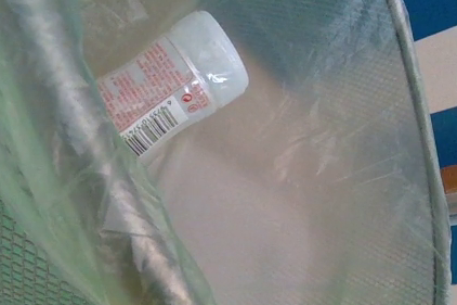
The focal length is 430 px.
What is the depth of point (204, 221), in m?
0.274
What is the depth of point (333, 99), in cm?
27.5
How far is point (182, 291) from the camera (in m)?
0.065
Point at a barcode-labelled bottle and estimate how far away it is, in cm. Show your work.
Pixel: (177, 83)
Endpoints: (149, 47), (197, 120)
Apparent size = √((197 − 149)² + (120 − 47)²) = 87 px
Physical size ≈ 4.5 cm
Depth = focal length × physical size / apparent size = 430 × 4.5 / 87 = 22.2 cm
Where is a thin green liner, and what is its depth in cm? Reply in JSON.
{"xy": [344, 169], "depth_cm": 27.1}
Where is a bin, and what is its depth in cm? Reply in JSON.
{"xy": [107, 202], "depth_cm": 6.1}
